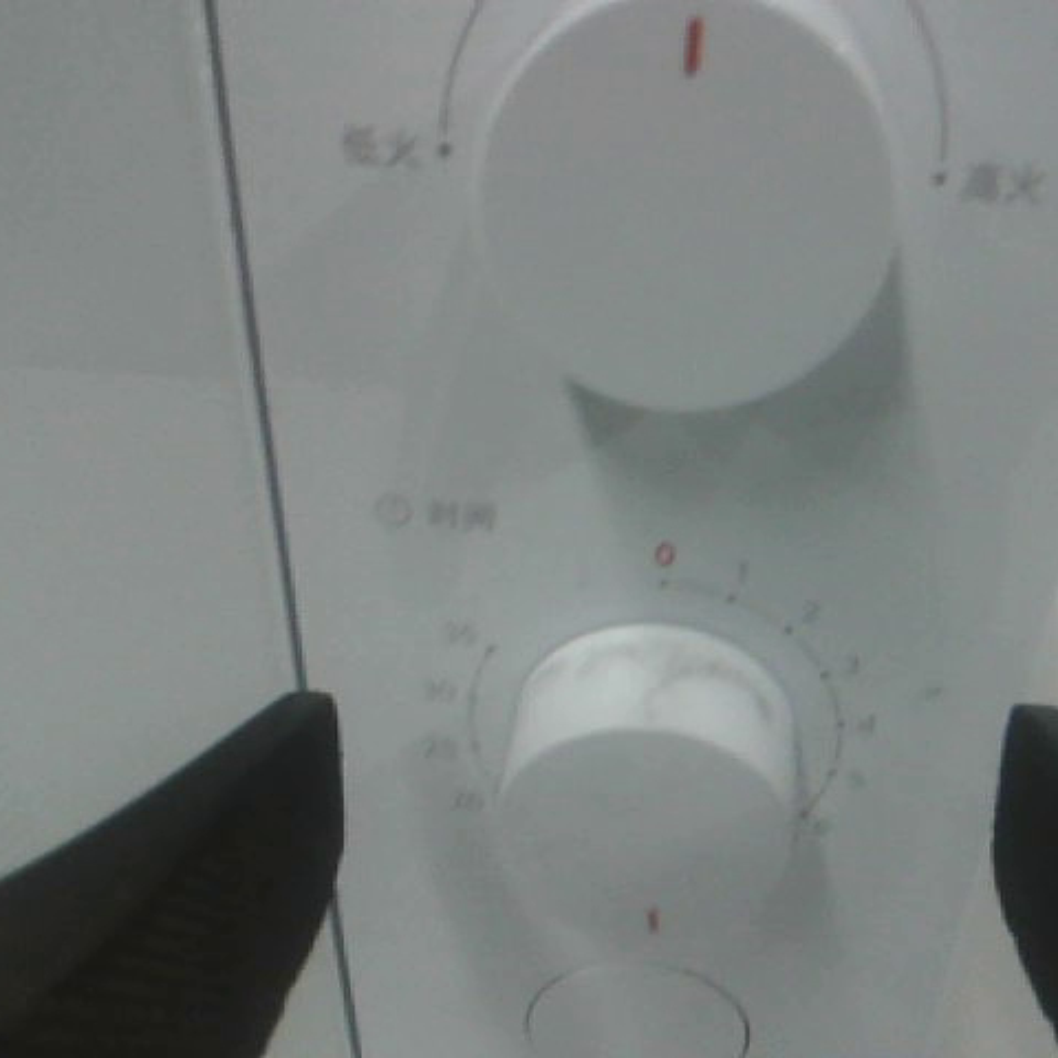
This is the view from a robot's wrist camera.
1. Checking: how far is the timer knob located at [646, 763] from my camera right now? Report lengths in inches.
4.8
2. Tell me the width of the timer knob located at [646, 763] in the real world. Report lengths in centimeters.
3.5
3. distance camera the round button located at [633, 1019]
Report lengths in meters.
0.174
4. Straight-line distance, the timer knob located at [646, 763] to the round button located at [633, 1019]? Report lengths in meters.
0.073
